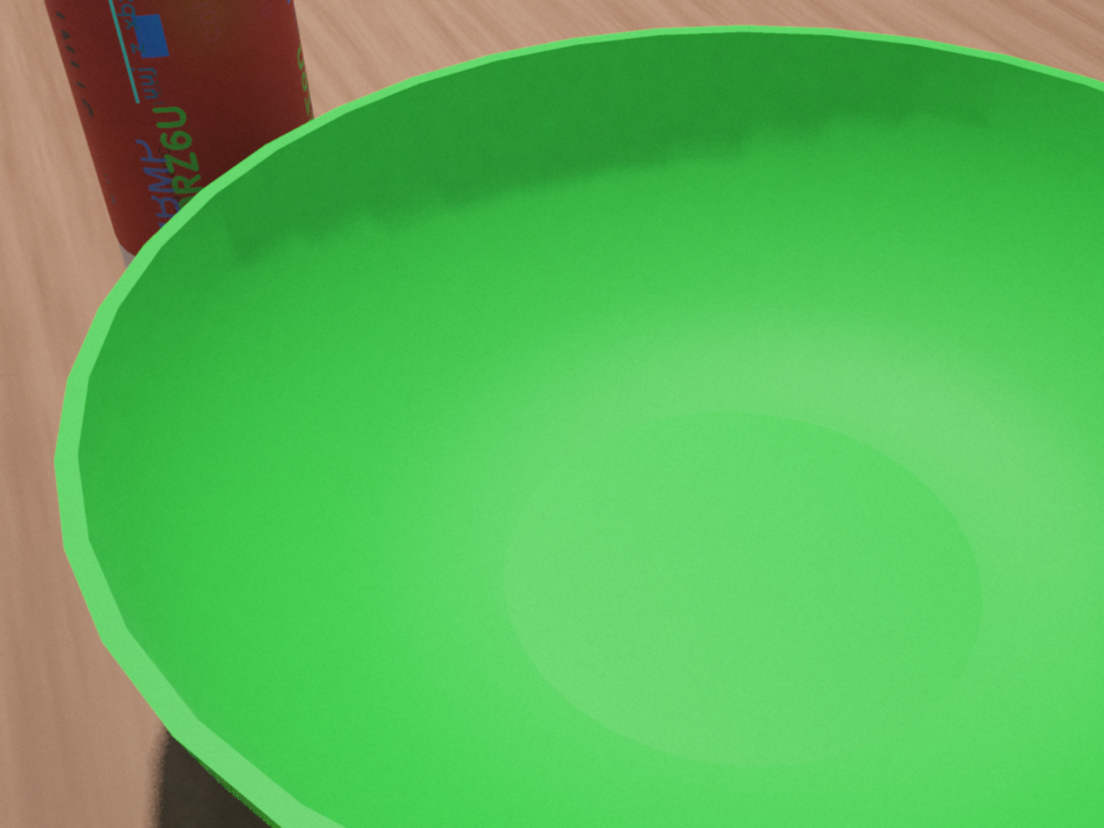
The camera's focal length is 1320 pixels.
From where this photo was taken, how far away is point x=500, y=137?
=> ~26.1 cm
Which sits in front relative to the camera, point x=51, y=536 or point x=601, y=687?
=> point x=601, y=687
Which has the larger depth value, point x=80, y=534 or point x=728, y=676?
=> point x=728, y=676
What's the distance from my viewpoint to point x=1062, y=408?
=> ~23.6 cm
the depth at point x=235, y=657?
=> ~18.1 cm
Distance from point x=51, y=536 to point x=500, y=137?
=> ~11.4 cm
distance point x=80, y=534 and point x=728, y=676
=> ~9.9 cm
